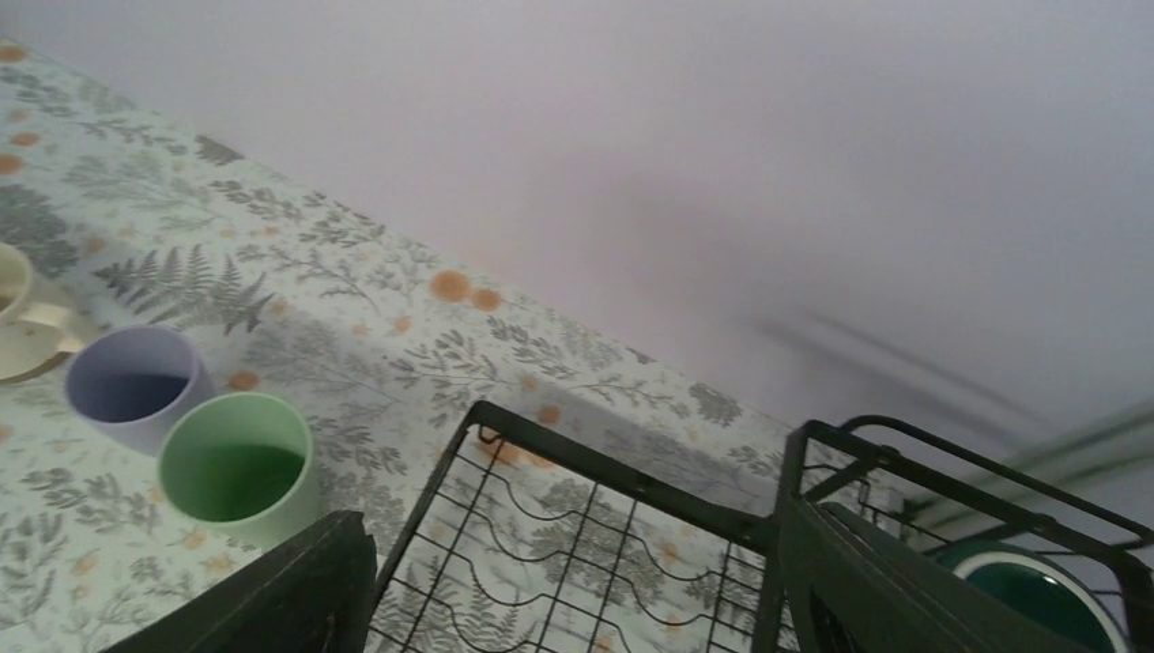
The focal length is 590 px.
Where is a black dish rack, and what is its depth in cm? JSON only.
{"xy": [622, 544], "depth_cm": 50.4}
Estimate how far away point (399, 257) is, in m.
0.619
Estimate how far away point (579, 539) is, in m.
0.498
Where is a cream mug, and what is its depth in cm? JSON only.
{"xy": [45, 329], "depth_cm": 45.6}
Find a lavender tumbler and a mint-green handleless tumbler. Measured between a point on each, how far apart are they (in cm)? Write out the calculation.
Lavender tumbler: at (138, 381), depth ~ 44.2 cm
Mint-green handleless tumbler: at (238, 472), depth ~ 43.2 cm
Difference in the image plane ~ 10.7 cm
Depth difference = 44.2 - 43.2 = 1.0 cm
Straight-line distance = sqrt(difference in the image plane**2 + depth difference**2) = sqrt(10.7**2 + 1.0**2) = 10.7 cm
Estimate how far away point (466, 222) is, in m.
0.578
